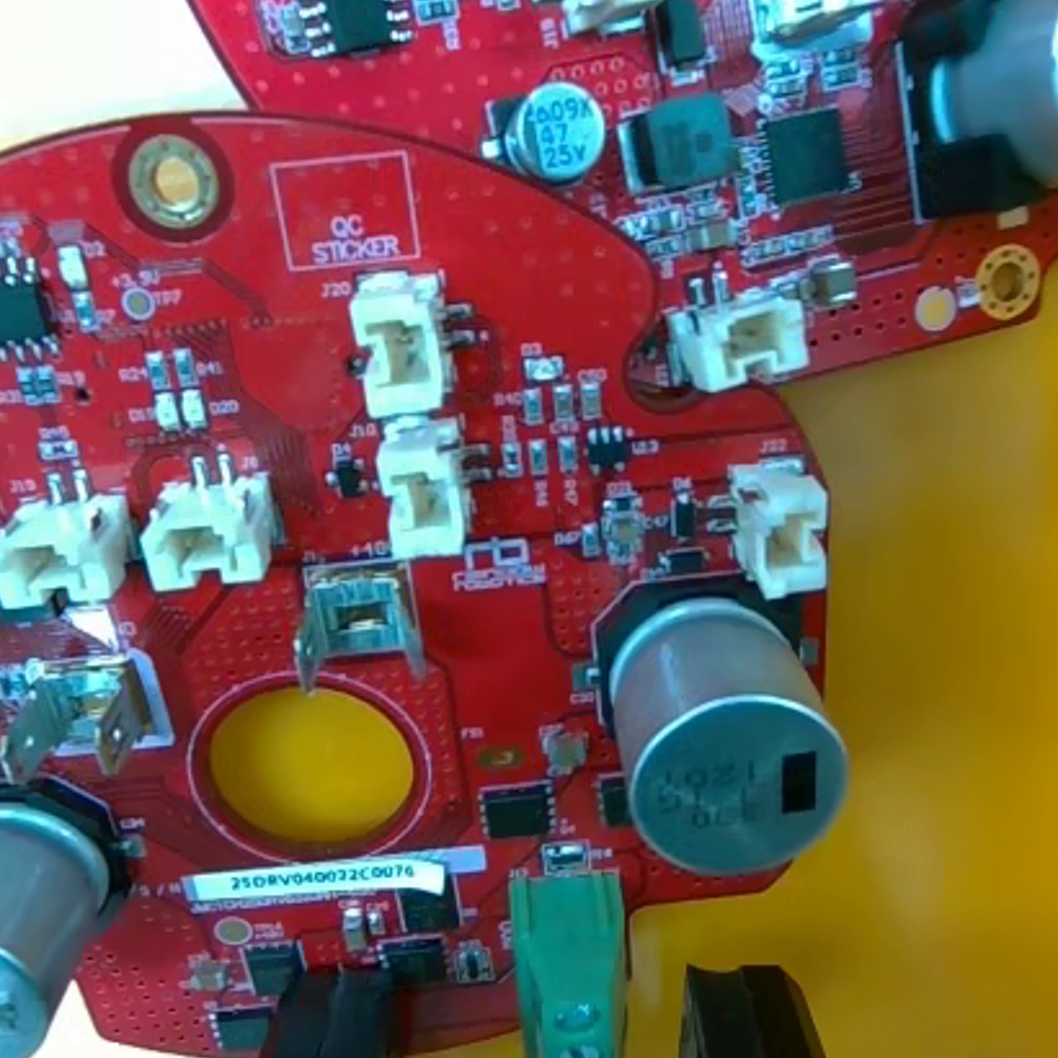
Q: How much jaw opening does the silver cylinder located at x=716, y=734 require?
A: 1.6 cm
